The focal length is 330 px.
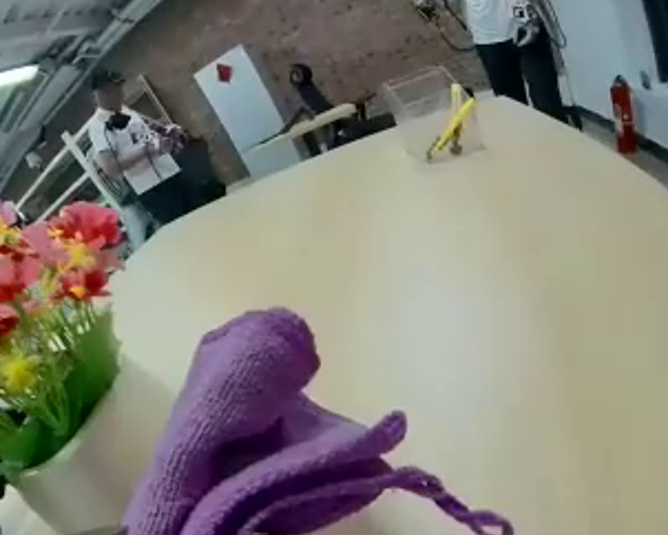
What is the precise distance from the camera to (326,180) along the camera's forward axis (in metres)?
0.671

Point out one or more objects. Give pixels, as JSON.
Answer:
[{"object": "table", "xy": [543, 337]}, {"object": "cloth", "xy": [233, 458]}]

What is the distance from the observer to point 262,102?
3.094 metres

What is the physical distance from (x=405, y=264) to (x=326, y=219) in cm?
19.5

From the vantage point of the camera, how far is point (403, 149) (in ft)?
2.154

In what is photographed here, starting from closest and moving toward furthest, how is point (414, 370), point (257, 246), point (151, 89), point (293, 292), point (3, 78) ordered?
point (414, 370), point (293, 292), point (257, 246), point (3, 78), point (151, 89)

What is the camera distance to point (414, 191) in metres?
0.467

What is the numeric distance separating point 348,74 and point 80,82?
324.3cm

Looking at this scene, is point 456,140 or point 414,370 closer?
point 414,370

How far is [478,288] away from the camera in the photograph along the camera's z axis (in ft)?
0.859

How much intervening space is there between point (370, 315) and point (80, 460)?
22.8 centimetres

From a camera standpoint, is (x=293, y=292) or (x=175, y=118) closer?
(x=293, y=292)

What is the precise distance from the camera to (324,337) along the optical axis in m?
0.271

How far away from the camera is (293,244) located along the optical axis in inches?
18.38

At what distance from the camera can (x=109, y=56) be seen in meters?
3.412

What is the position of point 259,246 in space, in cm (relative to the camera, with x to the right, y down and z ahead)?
(-10.8, -3.4, 51.3)

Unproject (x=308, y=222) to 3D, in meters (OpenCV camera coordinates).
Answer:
(-0.035, -0.066, 0.515)

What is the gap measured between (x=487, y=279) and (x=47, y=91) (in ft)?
16.780
